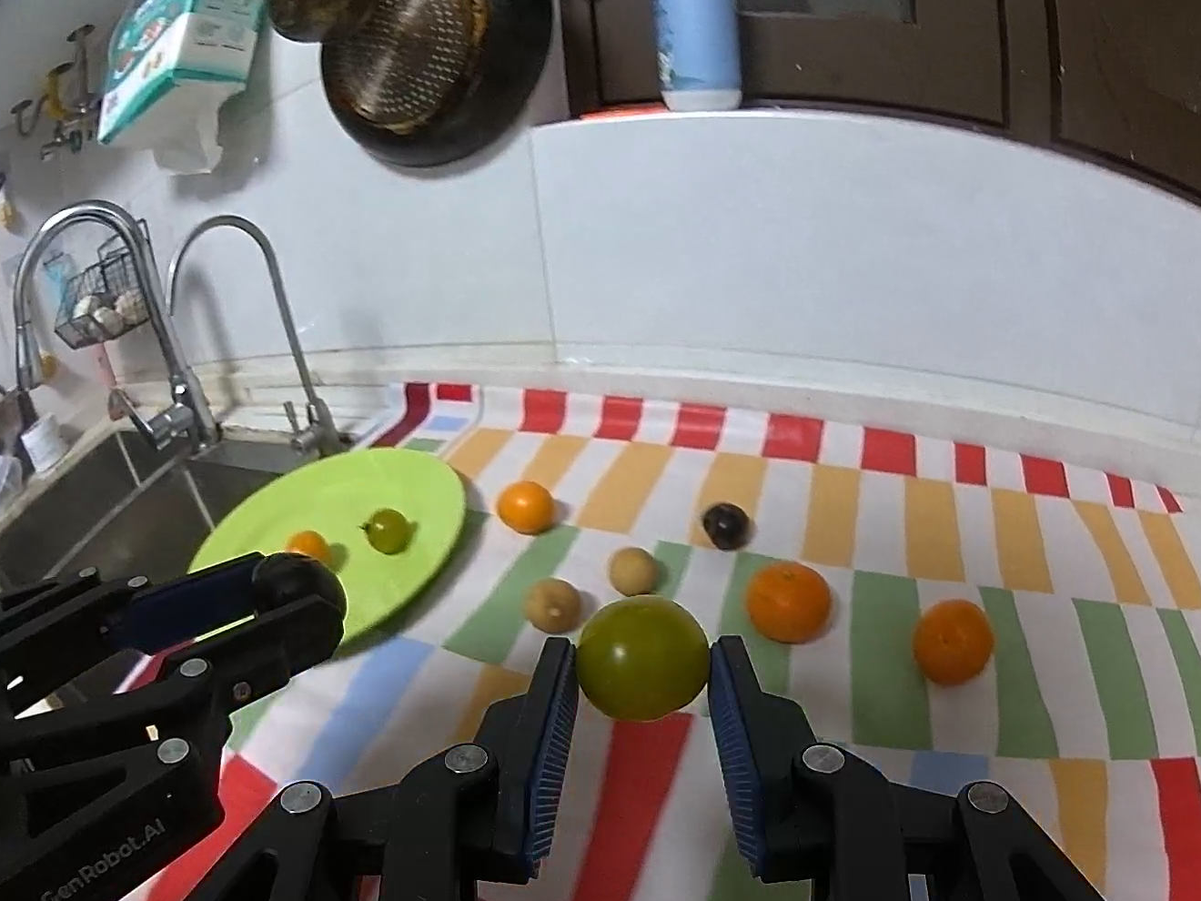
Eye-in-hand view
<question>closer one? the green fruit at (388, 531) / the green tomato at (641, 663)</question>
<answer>The green tomato.</answer>
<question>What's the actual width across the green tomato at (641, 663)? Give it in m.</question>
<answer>0.029 m.</answer>
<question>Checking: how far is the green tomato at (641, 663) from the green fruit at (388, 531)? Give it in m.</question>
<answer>0.265 m.</answer>
